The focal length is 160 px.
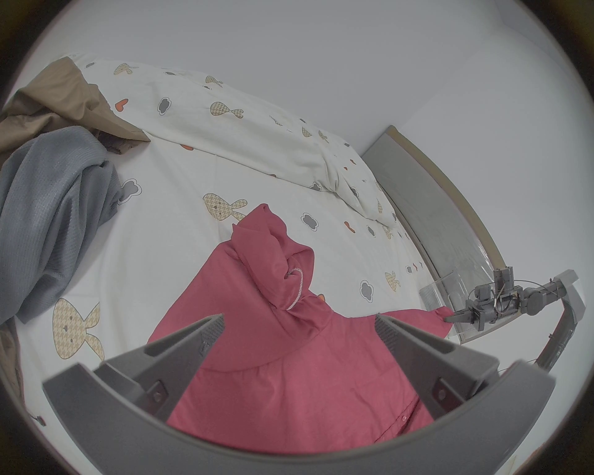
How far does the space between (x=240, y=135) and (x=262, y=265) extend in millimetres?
317

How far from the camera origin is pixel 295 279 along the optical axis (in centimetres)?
16.0

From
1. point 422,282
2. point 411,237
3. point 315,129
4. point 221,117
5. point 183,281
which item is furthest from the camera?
point 411,237

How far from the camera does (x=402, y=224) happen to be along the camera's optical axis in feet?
3.030

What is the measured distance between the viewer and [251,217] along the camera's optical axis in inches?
7.69

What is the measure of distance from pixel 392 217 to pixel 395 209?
46.4 centimetres

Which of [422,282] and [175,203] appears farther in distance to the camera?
[422,282]

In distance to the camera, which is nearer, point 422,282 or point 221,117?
point 221,117

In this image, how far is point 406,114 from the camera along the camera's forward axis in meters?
0.895

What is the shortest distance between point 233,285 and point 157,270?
88 mm

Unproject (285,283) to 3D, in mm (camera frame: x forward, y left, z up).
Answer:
(157, 11, -45)

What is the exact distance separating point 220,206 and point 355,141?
46.08 inches

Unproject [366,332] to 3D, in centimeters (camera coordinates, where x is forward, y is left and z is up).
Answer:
(24.5, -12.2, -16.6)

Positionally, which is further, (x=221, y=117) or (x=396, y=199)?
(x=396, y=199)

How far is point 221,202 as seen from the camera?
9.56 inches

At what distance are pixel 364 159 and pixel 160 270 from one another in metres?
1.432

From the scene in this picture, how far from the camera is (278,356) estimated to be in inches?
6.03

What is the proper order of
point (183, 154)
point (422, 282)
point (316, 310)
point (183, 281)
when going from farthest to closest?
point (422, 282), point (183, 154), point (316, 310), point (183, 281)

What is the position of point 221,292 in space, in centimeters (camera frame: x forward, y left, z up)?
(16.2, 8.2, -5.9)

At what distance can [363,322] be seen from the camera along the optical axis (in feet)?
0.829

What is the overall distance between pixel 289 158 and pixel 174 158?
26.5cm

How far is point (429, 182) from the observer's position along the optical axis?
30.85 inches

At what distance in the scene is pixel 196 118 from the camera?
0.269 m
